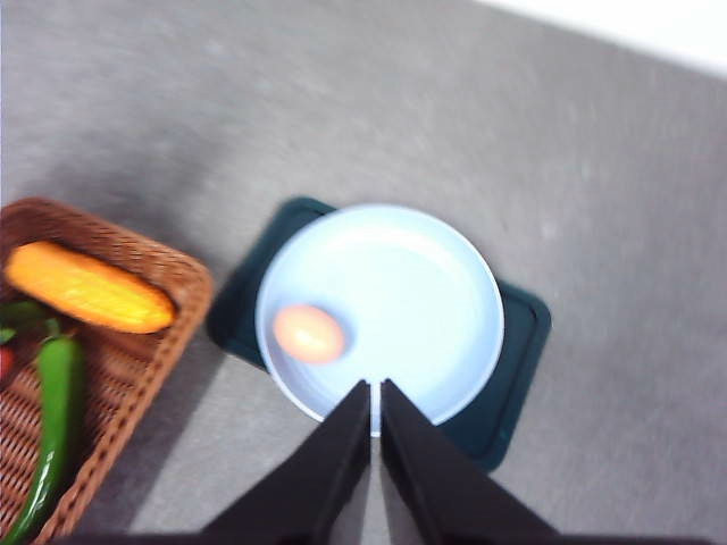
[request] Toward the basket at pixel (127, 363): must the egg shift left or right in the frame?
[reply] left
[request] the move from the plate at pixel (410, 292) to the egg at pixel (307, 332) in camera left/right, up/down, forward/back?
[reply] left by 3.3 inches, down by 1.1 inches, back by 2.2 inches
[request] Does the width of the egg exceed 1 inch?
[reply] yes
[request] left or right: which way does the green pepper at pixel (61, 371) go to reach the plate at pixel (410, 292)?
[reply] right
